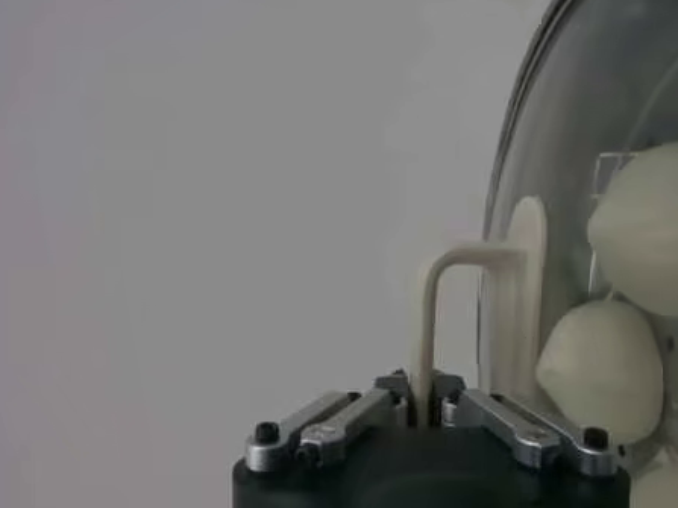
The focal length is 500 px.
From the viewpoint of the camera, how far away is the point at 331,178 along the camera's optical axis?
52.5 cm

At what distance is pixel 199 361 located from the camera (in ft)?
1.733

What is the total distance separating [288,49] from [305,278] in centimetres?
23.9

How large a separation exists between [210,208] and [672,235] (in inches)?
17.00

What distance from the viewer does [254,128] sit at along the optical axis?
0.530 meters

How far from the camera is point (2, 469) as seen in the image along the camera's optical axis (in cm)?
53.6

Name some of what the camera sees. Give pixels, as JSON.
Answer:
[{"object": "glass cover", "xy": [639, 81]}]

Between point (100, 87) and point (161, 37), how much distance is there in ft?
0.263

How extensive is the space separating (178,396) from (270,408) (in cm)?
9.4

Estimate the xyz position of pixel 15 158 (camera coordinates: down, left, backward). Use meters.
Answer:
(-0.096, 0.324, -0.543)

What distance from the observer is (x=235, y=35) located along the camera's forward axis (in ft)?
1.748

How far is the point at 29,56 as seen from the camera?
1.786 feet

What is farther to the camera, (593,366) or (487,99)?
(487,99)

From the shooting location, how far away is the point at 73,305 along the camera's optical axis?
0.536 meters

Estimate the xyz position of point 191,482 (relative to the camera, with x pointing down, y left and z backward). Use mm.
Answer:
(233, 148, -526)

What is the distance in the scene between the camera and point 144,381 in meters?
0.530

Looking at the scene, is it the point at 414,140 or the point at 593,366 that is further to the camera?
the point at 414,140
